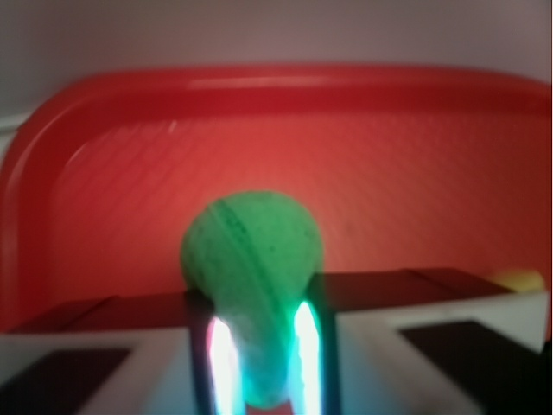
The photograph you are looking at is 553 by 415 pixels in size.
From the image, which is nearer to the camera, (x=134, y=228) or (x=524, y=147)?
(x=134, y=228)

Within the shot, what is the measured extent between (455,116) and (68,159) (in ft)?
0.67

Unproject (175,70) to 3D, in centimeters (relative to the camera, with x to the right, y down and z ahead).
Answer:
(-3.9, -6.4, 12.6)

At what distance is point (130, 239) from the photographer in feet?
0.40

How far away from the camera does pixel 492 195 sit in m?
0.15

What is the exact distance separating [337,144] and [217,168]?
0.06m

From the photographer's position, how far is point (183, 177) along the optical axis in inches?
5.03

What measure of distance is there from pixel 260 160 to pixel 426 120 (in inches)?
3.87

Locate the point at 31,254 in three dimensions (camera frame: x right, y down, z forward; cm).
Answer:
(-9.6, 1.8, 11.2)

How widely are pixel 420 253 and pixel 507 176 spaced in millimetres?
81

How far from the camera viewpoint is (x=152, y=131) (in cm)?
12.9

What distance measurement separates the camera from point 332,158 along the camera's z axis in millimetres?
141

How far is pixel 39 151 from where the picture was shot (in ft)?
0.39

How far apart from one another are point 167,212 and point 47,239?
2.04 inches

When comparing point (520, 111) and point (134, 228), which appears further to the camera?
point (520, 111)

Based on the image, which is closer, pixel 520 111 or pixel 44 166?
pixel 44 166

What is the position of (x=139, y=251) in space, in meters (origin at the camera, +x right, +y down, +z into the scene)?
(-0.053, 0.017, 0.121)

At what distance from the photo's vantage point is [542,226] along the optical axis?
0.507 ft

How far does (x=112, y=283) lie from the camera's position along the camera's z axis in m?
0.12

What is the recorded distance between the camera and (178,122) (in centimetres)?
13.2

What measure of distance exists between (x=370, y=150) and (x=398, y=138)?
19mm
